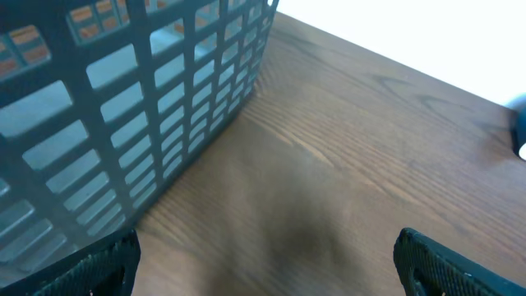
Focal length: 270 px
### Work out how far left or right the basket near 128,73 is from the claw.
67 millimeters to the left

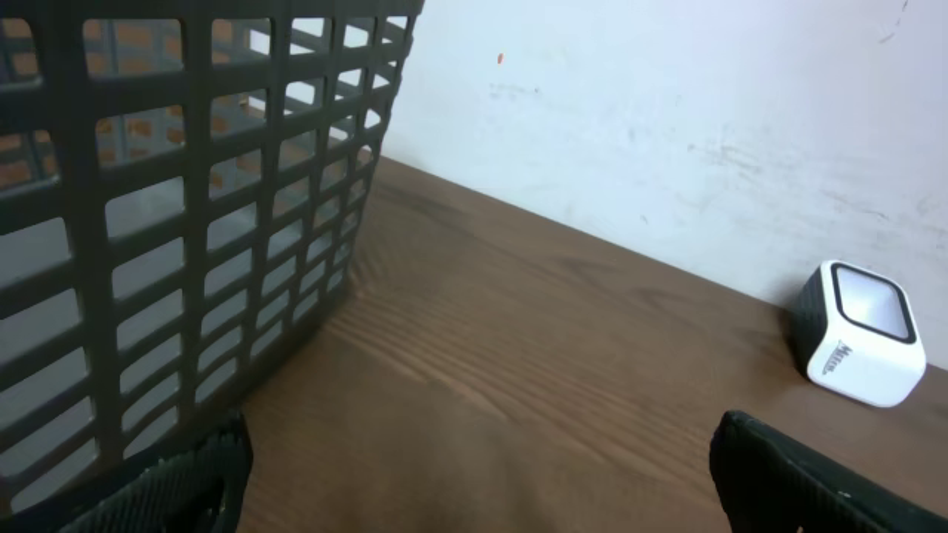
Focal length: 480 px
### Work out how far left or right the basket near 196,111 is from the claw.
83 millimeters to the left

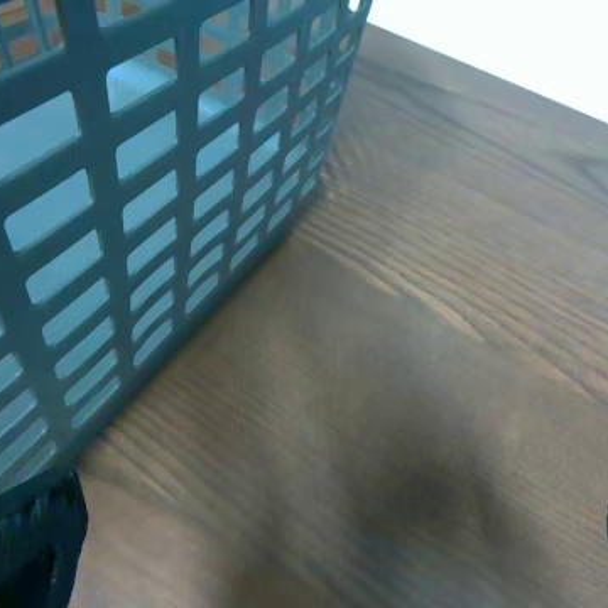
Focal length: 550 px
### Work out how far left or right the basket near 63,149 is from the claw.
67 millimeters to the left

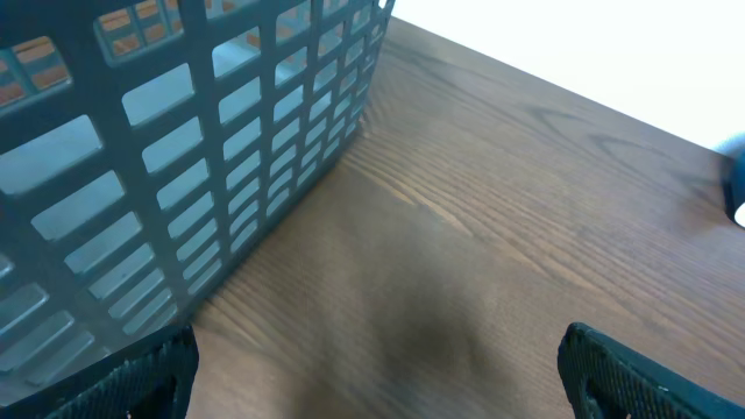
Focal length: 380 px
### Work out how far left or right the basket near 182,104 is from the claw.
67 millimeters to the left

